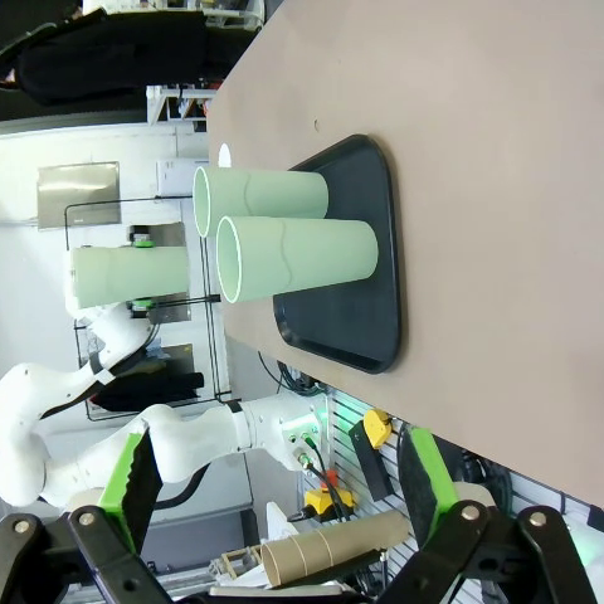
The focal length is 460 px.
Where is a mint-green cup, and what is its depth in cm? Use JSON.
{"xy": [268, 257], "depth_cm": 42.5}
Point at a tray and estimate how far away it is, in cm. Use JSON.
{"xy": [346, 324], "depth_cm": 56.0}
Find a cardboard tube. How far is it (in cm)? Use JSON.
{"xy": [305, 554], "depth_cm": 65.2}
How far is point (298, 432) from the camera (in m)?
0.96
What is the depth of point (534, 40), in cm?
24.4
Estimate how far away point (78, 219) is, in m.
3.86
